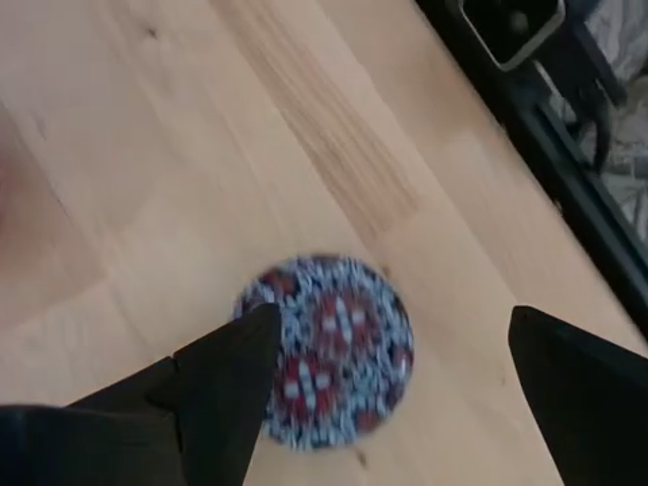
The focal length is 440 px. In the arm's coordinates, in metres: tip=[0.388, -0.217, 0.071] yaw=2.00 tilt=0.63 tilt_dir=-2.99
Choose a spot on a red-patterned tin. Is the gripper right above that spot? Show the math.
Red-patterned tin: at (328, 347)
Where the gripper would land: (366, 332)
Gap right in the picture ~ -0.012 m
Gap up in the picture ~ -0.004 m
Picture right, in the arm's axes = (cos(yaw), sin(yaw)) = (cos(2.00), sin(2.00)) = (-0.416, 0.909)
Picture up, in the arm's axes = (-sin(yaw), cos(yaw)) = (-0.909, -0.416)
Move = gap right * picture right + gap up * picture up = -0.012 * (-0.416, 0.909) + (-0.004) * (-0.909, -0.416) = (0.009, -0.009) m
Target = tip + move = (0.388, -0.217) + (0.009, -0.009) = (0.397, -0.226) m
Length of the move = sqrt(0.009**2 + (-0.009)**2) = 0.013 m
Lined up (within 0.02 m)? 0.013 < 0.02, so yes
